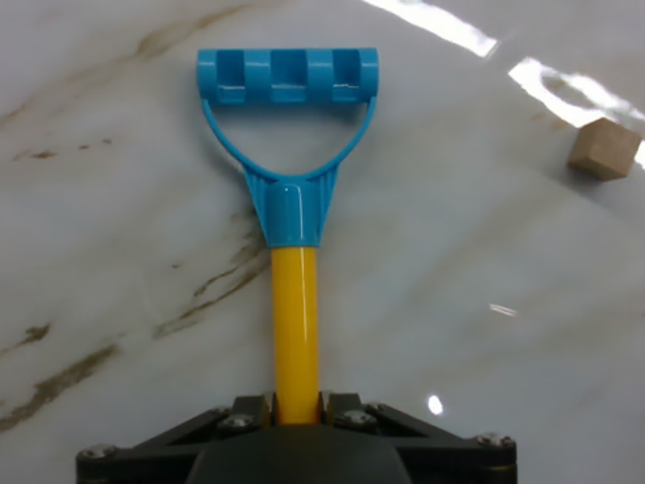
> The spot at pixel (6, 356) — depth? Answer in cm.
25.3 centimeters
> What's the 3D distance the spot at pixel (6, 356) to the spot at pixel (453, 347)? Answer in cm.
19.1 centimeters
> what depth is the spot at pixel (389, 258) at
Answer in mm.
269 millimeters
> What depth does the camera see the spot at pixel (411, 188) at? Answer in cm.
27.1 centimeters
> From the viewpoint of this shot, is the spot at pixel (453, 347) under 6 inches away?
no
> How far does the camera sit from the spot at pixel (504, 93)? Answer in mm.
276 millimeters
